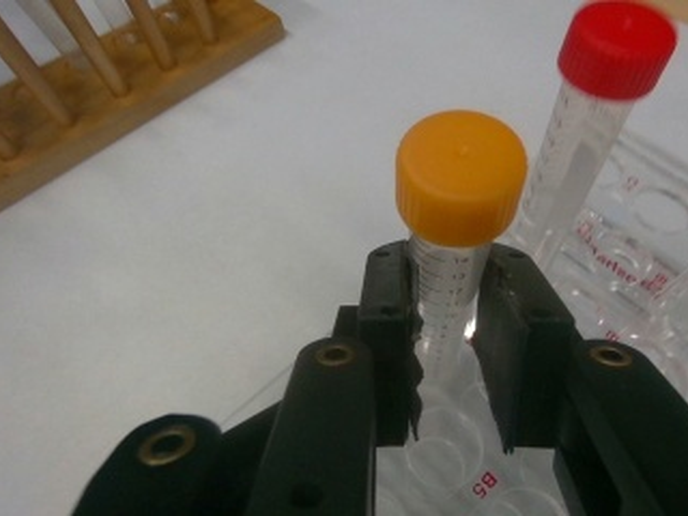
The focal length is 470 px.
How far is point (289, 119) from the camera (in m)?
0.260
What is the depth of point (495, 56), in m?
0.285
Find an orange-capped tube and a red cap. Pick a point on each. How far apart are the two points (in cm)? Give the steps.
Orange-capped tube: pixel (461, 155), depth ~ 6.0 cm
Red cap: pixel (620, 39), depth ~ 8.9 cm
Difference across the image ~ 4.5 cm
Depth difference = 8.9 - 6.0 = 2.9 cm
Total distance = sqrt(difference across the image**2 + depth difference**2) = sqrt(4.5**2 + 2.9**2) = 5.4 cm
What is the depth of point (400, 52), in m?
0.289
